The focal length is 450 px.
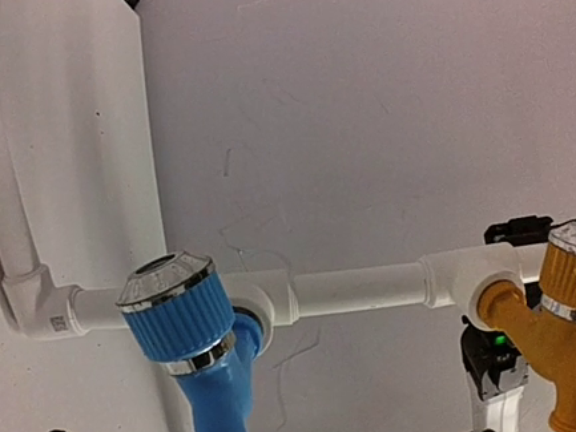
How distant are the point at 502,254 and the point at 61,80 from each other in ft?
1.289

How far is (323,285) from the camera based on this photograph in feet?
0.876

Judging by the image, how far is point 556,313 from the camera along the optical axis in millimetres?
170

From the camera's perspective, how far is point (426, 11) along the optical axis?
695 mm

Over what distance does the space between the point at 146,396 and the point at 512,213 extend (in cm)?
64.5

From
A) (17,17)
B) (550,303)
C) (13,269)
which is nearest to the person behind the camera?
(550,303)

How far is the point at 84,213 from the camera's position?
1.317 feet

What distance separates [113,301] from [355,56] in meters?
0.575

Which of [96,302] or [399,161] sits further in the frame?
[399,161]

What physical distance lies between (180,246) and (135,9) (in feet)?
1.322

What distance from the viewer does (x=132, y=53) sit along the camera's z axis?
603mm

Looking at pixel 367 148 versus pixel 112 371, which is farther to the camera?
pixel 367 148

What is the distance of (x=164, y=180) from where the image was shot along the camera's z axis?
696mm

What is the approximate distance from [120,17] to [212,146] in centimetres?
24.5

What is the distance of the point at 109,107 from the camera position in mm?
500

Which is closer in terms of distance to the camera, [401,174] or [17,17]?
[17,17]

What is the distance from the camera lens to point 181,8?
678 mm

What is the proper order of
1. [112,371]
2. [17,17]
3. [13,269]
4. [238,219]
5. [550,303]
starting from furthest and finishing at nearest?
1. [238,219]
2. [112,371]
3. [17,17]
4. [13,269]
5. [550,303]

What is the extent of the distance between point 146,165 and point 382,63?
0.404 metres

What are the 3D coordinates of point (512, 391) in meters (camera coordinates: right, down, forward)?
(0.251, 0.193, 0.436)

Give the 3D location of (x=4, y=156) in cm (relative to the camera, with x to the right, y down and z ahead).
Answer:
(-17.4, -3.8, 24.0)

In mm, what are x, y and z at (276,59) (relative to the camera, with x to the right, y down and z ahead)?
(-18, -250, 694)

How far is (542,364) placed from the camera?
17.5 cm
